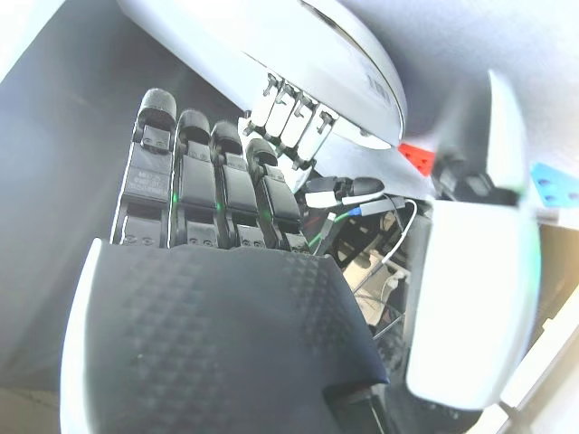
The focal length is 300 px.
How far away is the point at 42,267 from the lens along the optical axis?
71.7 centimetres

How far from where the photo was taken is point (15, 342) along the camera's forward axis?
30.44 inches

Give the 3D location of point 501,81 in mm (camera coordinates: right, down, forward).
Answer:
(114, -89, 166)

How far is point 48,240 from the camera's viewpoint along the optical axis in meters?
0.691

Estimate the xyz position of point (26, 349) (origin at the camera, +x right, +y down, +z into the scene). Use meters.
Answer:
(-0.745, 0.304, 0.795)

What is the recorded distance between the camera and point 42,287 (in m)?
0.742

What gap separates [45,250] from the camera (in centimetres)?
70.0

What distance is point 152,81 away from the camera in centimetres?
65.1

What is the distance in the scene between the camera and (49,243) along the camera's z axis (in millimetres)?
696

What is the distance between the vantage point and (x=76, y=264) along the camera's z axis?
0.752m

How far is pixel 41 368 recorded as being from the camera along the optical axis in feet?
2.746
